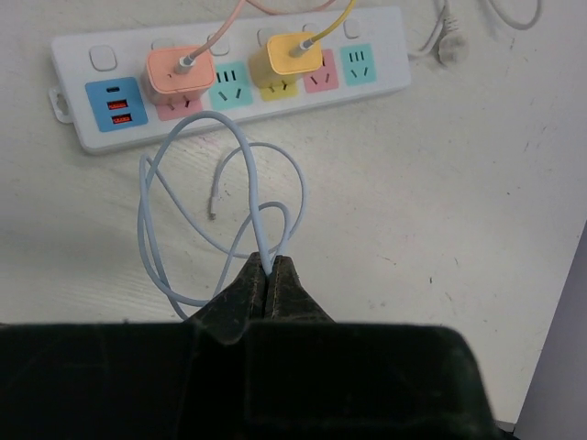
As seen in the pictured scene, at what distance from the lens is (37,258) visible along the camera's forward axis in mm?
272

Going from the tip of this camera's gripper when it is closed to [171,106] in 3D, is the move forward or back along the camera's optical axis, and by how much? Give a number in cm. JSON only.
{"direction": "forward", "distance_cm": 11.9}

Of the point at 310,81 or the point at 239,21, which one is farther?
the point at 310,81

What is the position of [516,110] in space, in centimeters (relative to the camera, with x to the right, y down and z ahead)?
(29.9, -14.7, 46.3)

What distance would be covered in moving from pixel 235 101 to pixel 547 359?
62.1 cm

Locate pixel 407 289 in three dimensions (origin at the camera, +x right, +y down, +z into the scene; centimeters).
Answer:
(14.3, 7.7, 42.3)

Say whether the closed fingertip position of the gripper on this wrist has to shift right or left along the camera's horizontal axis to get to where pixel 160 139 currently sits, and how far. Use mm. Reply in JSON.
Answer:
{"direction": "left", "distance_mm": 93}

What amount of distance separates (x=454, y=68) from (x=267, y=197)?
0.898ft

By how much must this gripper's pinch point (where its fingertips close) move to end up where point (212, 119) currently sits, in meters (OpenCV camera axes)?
(-0.054, -0.099, 0.136)

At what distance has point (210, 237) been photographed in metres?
0.319

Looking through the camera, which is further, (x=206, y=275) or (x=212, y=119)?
(x=206, y=275)

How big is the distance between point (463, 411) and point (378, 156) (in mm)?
376

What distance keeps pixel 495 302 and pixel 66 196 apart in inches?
20.53

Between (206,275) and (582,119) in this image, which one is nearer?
(206,275)

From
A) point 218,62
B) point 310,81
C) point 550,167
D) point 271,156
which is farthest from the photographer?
point 550,167

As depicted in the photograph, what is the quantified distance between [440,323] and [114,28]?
1.523ft

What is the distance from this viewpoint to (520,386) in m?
0.537

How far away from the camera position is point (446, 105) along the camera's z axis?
41.5 centimetres

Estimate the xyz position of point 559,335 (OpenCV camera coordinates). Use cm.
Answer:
(43.3, 17.7, 56.3)

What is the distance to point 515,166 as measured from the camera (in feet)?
1.558

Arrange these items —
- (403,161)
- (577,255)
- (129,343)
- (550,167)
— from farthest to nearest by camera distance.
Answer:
(577,255)
(550,167)
(403,161)
(129,343)

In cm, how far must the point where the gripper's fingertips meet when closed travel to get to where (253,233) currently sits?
19.2

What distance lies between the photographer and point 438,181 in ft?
1.391

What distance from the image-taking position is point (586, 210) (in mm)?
551

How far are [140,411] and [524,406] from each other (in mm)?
728

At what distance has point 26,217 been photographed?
0.872 ft

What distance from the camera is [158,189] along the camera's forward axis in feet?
0.989
